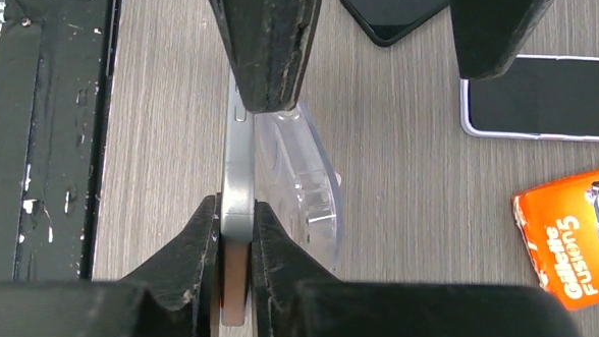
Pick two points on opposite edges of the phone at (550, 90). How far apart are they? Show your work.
Real size ≈ 7.6 cm
Opposite edges: (549, 138), (552, 56)
Apparent size = √((552 − 549)² + (138 − 56)²) = 82 px
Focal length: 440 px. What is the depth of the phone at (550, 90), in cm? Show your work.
Distance from the camera = focal length × real size ÷ apparent size = 440 × 7.6 ÷ 82 = 40.8 cm
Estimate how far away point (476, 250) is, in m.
0.385
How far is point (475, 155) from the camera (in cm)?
39.5
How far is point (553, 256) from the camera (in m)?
0.361
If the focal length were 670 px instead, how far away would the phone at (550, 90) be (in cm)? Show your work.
Distance from the camera = focal length × real size ÷ apparent size = 670 × 7.6 ÷ 82 = 62.1 cm
